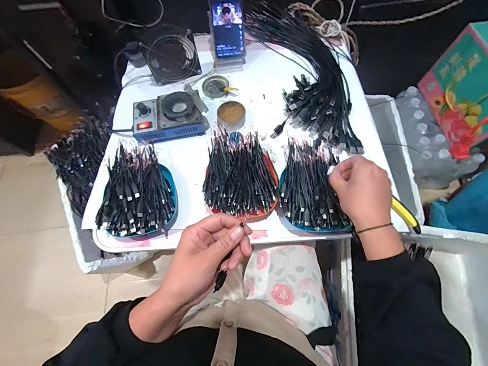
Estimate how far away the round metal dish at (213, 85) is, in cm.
57.9
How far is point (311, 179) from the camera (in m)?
0.410
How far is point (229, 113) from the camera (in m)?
0.509
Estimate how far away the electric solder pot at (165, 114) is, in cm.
51.1
